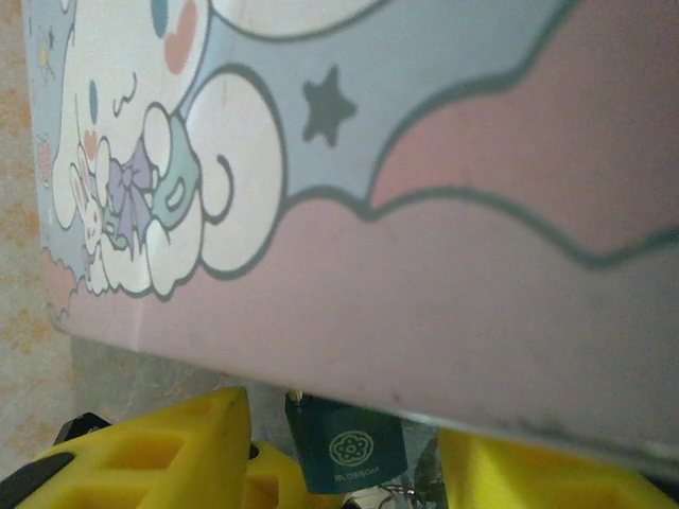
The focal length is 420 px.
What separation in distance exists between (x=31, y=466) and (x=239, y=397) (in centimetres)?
3.5

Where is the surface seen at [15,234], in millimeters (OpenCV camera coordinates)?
(-428, -21, 535)

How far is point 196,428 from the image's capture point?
7.2 cm

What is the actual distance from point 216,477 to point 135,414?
0.303 metres

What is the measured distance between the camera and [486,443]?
0.215ft

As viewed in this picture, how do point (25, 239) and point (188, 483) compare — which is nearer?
point (188, 483)

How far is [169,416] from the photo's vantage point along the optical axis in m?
0.076

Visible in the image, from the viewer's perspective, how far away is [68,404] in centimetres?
58.0

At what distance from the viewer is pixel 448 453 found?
0.276 ft

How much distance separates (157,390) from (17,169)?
1.442 feet

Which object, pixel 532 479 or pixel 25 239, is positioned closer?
pixel 532 479

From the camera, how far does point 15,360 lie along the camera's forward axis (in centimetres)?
53.8

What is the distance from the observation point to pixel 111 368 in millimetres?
365

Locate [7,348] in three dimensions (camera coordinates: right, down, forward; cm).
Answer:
(-43.6, 12.6, 53.3)

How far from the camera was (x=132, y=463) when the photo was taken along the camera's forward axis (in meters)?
0.070

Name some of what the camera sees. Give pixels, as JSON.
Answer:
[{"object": "padlock", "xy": [349, 451]}]

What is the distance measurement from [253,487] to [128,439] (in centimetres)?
5.7

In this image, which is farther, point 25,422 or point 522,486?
point 25,422
